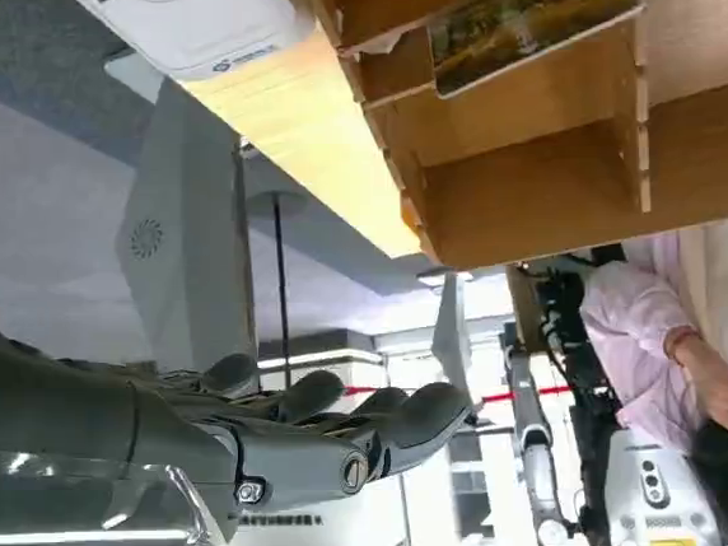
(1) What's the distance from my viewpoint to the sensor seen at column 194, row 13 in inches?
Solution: 9.3 inches.
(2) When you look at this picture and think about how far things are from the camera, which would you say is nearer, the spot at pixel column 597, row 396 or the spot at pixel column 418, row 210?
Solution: The spot at pixel column 418, row 210.
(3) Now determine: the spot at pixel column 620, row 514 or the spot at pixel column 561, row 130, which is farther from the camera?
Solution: The spot at pixel column 620, row 514.
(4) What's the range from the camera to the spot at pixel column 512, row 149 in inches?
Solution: 11.6 inches.
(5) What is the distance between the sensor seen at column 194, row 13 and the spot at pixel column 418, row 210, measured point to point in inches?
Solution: 5.4 inches.
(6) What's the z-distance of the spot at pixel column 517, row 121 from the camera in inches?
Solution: 11.1 inches.
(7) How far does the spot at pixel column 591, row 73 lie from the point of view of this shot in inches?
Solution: 10.2 inches.
